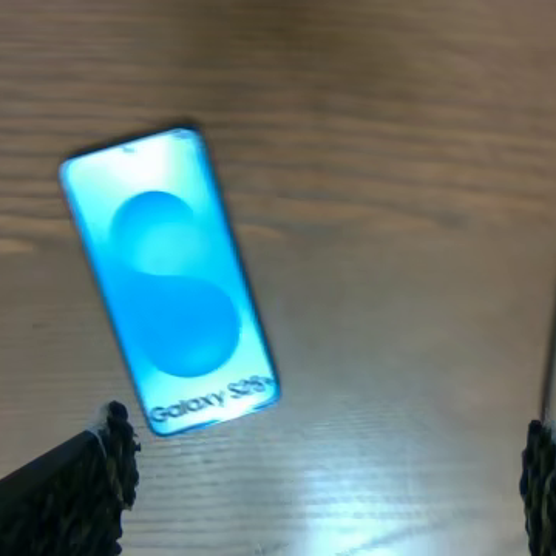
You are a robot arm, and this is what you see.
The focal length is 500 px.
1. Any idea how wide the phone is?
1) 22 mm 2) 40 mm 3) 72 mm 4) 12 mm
3
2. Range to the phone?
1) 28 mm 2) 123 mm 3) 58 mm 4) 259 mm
4
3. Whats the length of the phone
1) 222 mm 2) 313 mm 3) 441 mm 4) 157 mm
4
